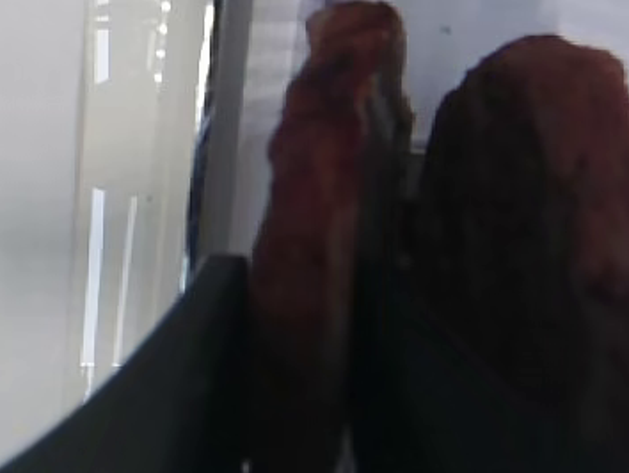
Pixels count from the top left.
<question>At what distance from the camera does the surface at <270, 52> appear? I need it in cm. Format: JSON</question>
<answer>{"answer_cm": 18.1}</answer>
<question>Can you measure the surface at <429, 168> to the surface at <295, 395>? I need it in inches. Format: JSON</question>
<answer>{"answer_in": 3.4}</answer>
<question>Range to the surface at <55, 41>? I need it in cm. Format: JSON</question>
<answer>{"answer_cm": 17.3}</answer>
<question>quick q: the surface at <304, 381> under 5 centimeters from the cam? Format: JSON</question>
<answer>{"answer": false}</answer>
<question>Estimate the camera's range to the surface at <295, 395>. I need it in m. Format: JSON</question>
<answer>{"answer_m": 0.104}</answer>
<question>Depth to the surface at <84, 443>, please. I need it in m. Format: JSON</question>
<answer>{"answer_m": 0.075}</answer>
